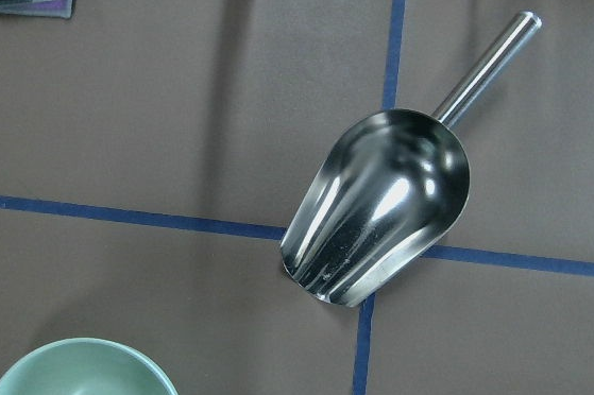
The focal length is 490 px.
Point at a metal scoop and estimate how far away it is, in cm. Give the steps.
Pixel: (388, 190)
Edge pixels: (385, 110), (463, 207)
Apparent span = √((463 - 385)² + (207 - 110)²) = 124 px
Physical span ≈ 8.4 cm
Distance from the camera = focal length · physical span / apparent span = 490 · 8.4 / 124 = 33.2 cm
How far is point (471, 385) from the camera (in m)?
0.36
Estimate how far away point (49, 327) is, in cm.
37.6
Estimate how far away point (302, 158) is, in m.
0.38
